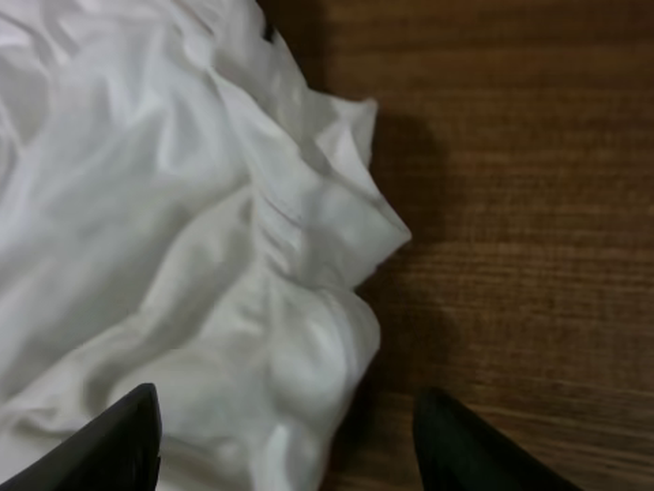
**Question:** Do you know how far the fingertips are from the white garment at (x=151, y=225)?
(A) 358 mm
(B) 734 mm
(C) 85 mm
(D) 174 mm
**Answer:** (C) 85 mm

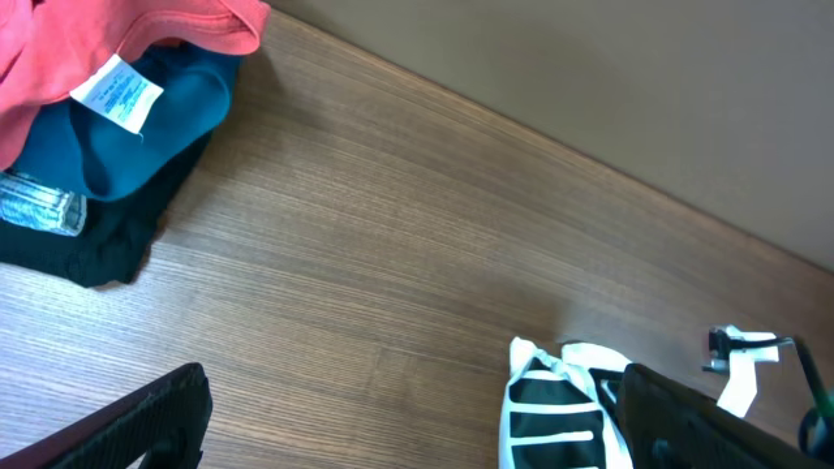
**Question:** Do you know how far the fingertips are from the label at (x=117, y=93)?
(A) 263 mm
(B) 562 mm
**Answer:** (A) 263 mm

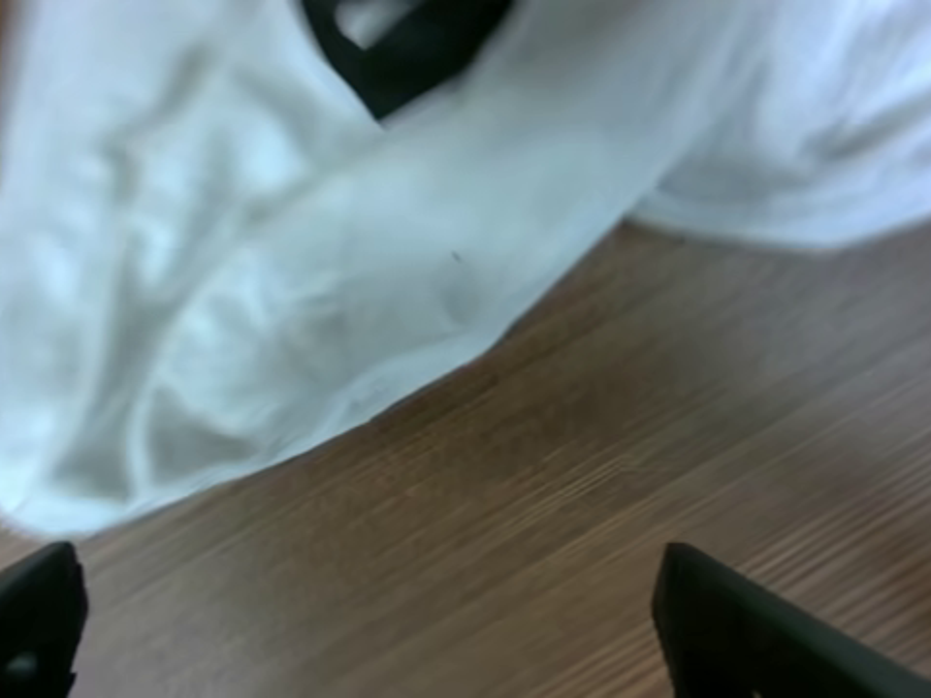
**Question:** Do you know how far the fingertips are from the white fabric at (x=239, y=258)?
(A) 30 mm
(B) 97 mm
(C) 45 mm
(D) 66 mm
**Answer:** (B) 97 mm

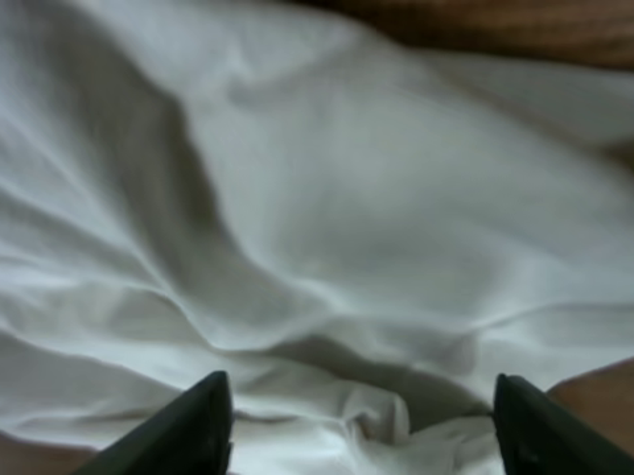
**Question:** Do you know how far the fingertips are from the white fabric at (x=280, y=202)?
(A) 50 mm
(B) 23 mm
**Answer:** (A) 50 mm

